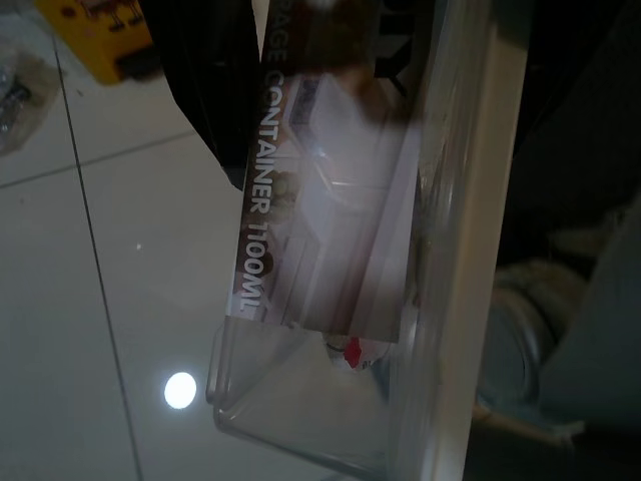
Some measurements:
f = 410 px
Query: How far is it from the surface at (386, 336) over to the storage container seen at (331, 302)?
Result: Approximately 1.3 cm.
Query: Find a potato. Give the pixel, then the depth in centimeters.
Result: Can't see any potato.
Query: What's the depth to the surface at (361, 258)?
Result: Approximately 8.1 cm.
